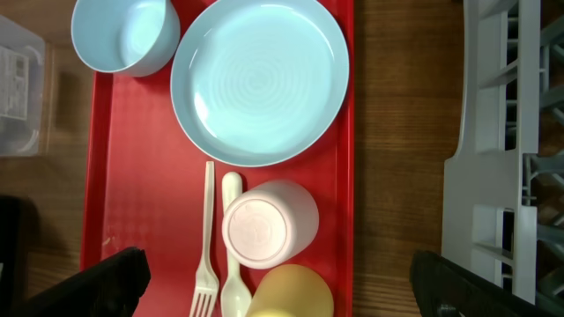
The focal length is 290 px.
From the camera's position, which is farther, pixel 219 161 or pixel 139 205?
pixel 139 205

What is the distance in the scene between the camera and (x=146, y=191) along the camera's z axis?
327mm

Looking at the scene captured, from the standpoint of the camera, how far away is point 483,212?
19.7 cm

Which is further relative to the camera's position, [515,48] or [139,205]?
[139,205]

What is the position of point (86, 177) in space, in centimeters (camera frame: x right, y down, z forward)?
(-22.3, 2.3, 32.9)

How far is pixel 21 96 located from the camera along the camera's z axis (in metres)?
0.34

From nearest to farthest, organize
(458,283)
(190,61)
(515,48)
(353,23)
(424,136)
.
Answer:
(458,283) → (515,48) → (424,136) → (353,23) → (190,61)

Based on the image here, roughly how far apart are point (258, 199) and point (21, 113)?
33.9cm

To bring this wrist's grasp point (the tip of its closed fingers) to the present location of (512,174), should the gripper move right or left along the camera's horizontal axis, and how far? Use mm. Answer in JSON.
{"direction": "right", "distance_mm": 135}

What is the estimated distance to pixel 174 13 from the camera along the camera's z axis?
30.3 centimetres

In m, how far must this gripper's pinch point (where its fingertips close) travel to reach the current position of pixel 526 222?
0.15

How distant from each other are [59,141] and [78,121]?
0.04m

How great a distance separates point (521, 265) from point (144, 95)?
36.9 centimetres

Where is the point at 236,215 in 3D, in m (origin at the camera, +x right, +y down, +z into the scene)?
(-0.031, 0.042, 0.209)

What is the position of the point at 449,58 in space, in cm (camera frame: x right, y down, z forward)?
(16.1, -9.3, 26.7)

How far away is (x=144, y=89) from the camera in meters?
0.34

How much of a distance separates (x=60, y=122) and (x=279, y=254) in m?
0.35

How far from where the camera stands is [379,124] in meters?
0.28

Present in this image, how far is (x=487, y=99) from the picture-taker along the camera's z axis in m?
0.20

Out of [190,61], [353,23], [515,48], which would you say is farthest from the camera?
[190,61]

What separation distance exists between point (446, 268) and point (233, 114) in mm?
259

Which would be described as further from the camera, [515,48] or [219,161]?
[219,161]

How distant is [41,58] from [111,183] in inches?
7.91

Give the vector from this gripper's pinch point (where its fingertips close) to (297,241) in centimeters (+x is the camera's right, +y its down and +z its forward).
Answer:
(1.4, 2.7, 11.5)

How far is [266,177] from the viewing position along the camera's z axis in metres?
0.29

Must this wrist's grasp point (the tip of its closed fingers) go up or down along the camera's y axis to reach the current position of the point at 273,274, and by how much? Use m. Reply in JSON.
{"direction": "down", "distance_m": 0.077}

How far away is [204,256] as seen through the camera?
29.3cm
